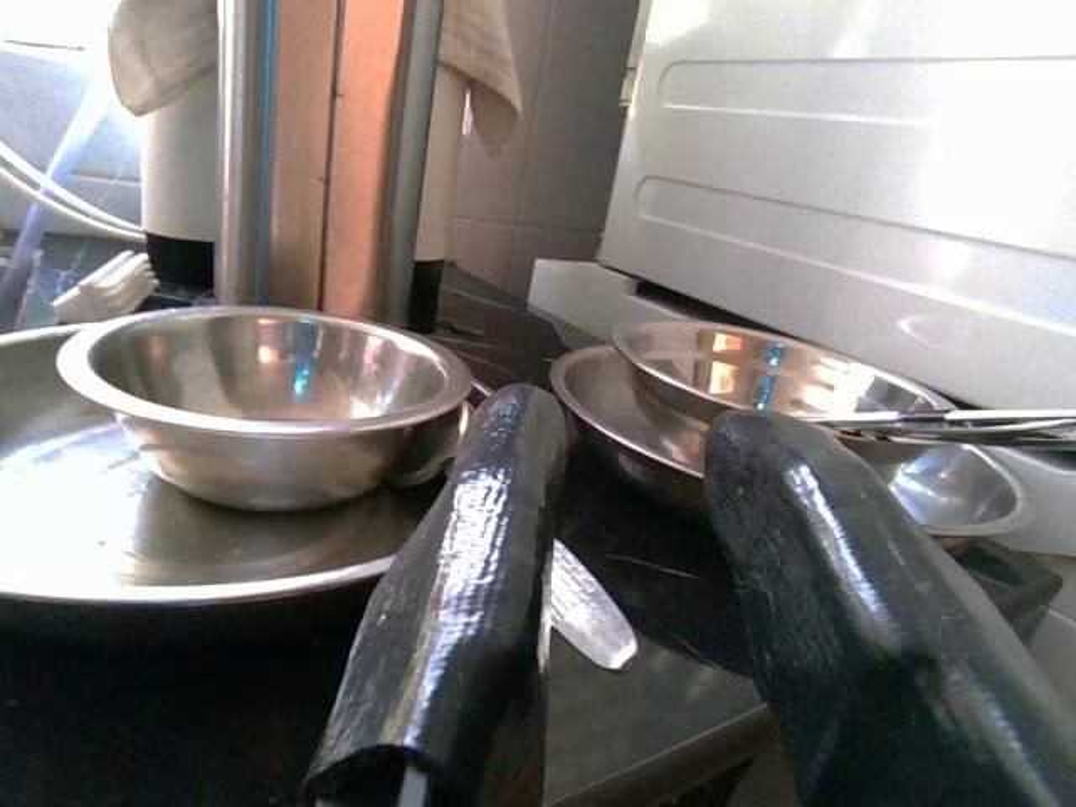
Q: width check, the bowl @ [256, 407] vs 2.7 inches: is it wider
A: Yes.
